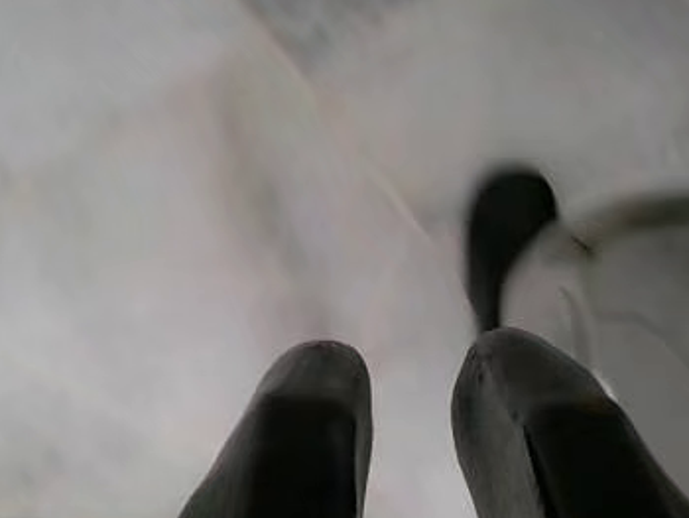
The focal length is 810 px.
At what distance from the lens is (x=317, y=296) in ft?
2.124

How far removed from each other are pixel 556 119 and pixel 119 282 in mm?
372

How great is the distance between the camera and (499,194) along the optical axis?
0.624 metres

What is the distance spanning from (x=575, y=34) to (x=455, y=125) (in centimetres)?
11.1

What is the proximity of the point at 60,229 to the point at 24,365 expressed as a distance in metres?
0.120

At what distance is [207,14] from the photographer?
63.5 centimetres

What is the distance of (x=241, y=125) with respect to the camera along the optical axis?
0.641m

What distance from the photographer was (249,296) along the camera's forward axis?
0.652m

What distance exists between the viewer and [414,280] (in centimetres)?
63.9

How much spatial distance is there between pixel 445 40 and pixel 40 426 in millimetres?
460

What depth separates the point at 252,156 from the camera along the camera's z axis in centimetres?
64.2

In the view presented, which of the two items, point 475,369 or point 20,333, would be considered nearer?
point 475,369

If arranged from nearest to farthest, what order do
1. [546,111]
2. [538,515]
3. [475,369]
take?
[538,515] < [475,369] < [546,111]

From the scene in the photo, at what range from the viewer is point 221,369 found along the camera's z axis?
2.164ft

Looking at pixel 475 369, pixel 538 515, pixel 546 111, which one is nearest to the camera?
pixel 538 515

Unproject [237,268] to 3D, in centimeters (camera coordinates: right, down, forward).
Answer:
(-8.7, 0.9, 65.1)

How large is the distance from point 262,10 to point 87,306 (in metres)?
0.276

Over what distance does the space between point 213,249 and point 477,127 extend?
0.754 feet

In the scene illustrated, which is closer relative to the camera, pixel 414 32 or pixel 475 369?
pixel 475 369

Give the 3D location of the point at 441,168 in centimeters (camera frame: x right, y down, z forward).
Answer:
(7.6, -7.0, 63.0)

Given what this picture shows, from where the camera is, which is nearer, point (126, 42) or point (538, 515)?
point (538, 515)

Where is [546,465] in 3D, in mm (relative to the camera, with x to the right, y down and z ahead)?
(17, 18, 67)

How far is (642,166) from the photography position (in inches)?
24.32
